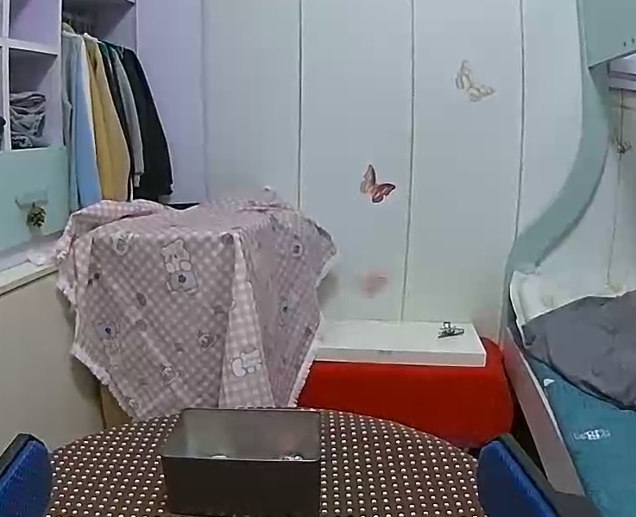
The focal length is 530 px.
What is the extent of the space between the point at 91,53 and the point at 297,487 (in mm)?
1406

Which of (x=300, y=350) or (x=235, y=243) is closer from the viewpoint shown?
(x=235, y=243)

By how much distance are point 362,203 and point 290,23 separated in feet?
2.264

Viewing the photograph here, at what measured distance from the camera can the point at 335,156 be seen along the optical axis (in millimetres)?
1849

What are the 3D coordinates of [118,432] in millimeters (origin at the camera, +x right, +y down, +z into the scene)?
(-233, 205, 574)

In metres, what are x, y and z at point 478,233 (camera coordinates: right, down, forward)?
(0.569, -0.092, 1.834)

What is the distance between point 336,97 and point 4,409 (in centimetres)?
141.9

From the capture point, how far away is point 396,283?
191.2 cm

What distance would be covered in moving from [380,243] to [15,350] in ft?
4.132

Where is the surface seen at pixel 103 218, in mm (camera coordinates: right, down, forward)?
(-565, -111, 1333)

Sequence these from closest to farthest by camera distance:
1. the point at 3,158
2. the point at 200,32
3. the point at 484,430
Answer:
the point at 3,158 → the point at 484,430 → the point at 200,32

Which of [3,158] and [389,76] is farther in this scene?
[389,76]

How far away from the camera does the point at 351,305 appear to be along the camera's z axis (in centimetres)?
195.0

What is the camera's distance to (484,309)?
74.19 inches

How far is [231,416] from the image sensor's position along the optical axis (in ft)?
1.653

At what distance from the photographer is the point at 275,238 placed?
1494 millimetres

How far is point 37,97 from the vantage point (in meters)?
1.290

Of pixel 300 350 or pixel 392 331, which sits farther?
pixel 392 331

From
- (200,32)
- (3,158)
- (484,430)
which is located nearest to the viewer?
(3,158)

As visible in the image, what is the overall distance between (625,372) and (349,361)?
0.848m

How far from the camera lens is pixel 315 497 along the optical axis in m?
0.434

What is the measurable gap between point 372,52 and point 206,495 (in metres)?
1.641

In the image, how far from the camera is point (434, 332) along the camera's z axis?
1814 mm
